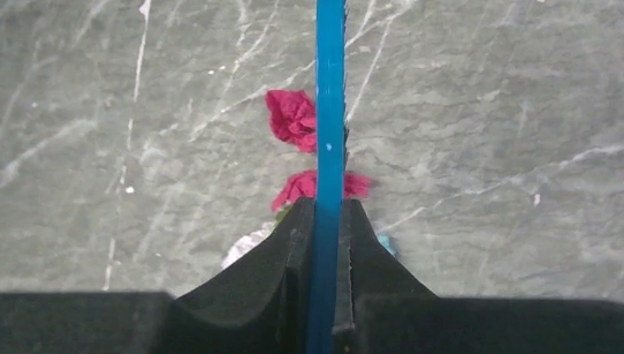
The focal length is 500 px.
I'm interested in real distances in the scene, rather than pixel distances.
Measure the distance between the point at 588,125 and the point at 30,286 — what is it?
477 millimetres

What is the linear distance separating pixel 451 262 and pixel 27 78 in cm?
41.1

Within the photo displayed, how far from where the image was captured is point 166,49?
440mm

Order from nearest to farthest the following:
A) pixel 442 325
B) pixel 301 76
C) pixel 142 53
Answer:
pixel 442 325, pixel 301 76, pixel 142 53

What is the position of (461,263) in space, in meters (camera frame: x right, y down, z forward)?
(0.111, 0.064, 0.367)

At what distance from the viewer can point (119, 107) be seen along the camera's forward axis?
44.7 cm

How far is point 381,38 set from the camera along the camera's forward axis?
0.394 m

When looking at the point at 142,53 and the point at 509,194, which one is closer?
the point at 509,194

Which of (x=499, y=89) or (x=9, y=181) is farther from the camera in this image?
(x=9, y=181)

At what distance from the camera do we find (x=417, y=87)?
38.4 centimetres

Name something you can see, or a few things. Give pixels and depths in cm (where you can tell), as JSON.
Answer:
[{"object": "magenta scraps", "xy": [294, 117], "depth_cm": 39.1}, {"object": "brush", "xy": [329, 68]}]

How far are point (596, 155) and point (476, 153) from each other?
0.086 metres

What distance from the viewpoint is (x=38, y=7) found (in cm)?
47.7

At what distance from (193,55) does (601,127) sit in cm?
33.2

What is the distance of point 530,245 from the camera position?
0.356 m

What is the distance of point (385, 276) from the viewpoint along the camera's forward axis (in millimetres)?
88

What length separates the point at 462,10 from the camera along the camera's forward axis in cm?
37.9

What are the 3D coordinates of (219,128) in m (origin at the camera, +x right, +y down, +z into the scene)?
(-0.076, -0.041, 0.423)
